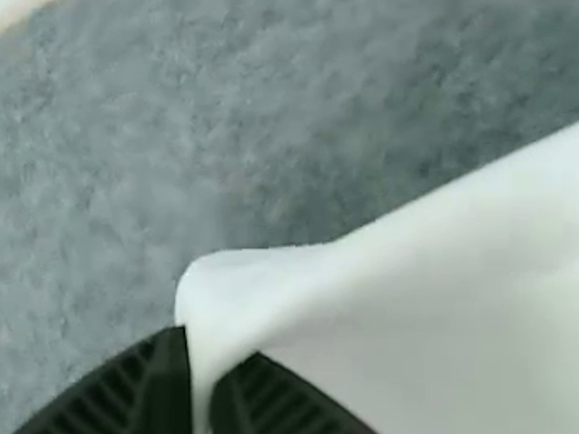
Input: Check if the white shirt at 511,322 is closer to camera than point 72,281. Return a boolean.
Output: True
